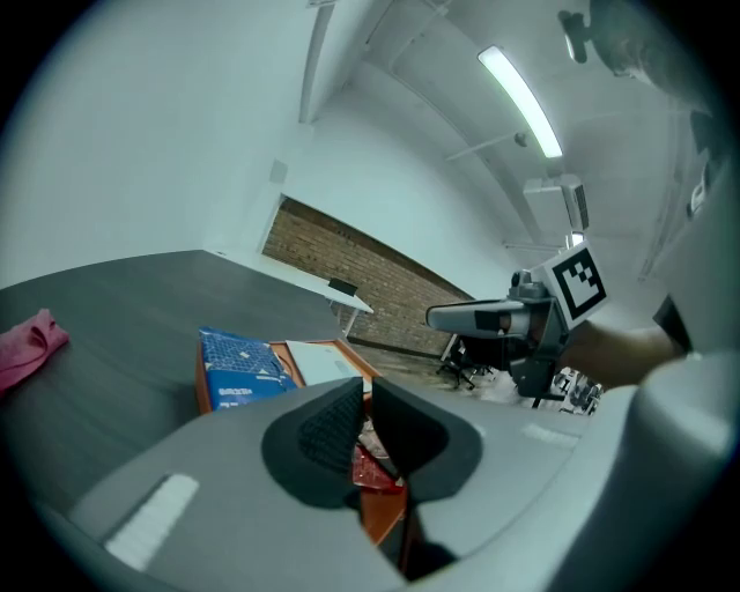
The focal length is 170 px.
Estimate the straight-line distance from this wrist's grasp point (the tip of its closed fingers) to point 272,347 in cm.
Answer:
18.3

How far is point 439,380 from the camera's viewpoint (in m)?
2.19

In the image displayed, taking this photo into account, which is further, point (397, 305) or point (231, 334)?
point (397, 305)

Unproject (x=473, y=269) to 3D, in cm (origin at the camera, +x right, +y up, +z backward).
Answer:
(178.5, 39.3, -258.5)

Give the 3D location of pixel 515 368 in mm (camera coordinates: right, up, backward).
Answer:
(160, -79, -144)

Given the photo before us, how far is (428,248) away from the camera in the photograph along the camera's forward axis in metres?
2.17

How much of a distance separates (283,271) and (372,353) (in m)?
1.58

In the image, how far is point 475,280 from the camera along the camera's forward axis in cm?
266.3

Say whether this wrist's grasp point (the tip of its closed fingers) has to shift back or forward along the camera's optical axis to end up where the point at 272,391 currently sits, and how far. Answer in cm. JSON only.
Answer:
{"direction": "forward", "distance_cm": 3.1}

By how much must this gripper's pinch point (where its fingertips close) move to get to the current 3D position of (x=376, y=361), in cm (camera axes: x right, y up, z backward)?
(13.9, -78.2, -196.8)

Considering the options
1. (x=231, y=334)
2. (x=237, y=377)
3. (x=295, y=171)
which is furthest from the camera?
(x=295, y=171)

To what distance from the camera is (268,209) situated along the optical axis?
4.552 feet

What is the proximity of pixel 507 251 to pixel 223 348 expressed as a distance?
4.12 metres

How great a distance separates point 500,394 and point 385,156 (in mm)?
3940

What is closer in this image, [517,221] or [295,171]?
[295,171]

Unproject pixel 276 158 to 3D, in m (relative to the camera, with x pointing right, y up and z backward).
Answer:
(-0.750, 1.160, -1.188)

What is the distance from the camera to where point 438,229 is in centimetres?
215.5

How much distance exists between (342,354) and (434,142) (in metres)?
2.75

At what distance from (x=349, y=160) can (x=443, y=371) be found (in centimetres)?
315.3

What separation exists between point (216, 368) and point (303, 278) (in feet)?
4.12

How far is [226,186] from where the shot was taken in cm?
71.4

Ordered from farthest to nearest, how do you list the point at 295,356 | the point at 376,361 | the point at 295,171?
the point at 376,361 > the point at 295,171 > the point at 295,356

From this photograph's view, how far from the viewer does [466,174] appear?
80.82 inches

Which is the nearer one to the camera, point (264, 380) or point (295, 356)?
point (264, 380)

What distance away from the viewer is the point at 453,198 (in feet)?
6.95

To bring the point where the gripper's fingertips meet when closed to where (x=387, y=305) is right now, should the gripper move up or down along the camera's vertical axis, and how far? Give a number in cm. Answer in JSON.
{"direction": "down", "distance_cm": 10.7}

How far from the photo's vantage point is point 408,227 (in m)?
2.00
